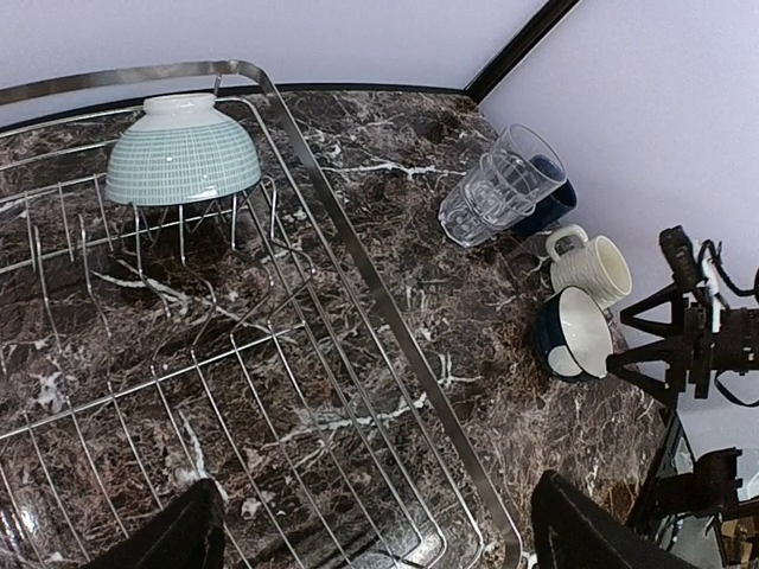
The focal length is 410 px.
fingertips—the rack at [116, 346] distance?

237 mm

what depth is the green patterned bowl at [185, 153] at

209 mm

distance left right from fingers to the green patterned bowl?

left by 109 mm

For the hand to aim right at the green patterned bowl, up or down according to its camera?

up

